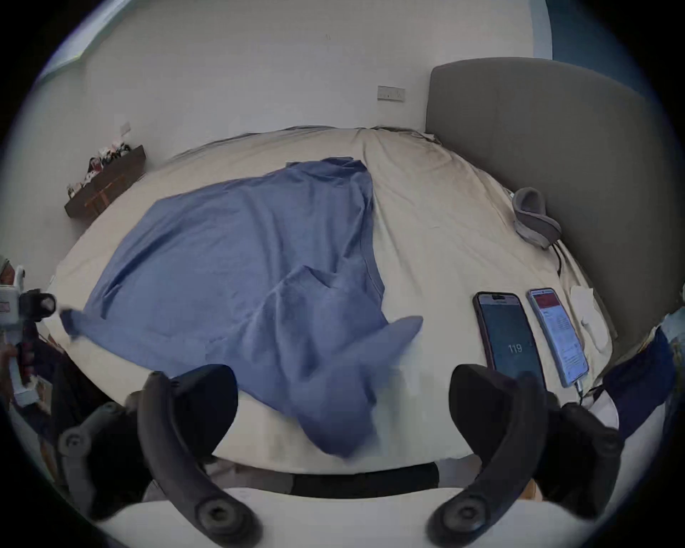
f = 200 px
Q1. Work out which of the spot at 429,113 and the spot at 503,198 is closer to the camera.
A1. The spot at 503,198, by the look of it.

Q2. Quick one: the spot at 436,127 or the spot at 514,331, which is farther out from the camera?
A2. That's the spot at 436,127.

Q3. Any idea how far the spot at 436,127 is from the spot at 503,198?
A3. My estimate is 778 mm.

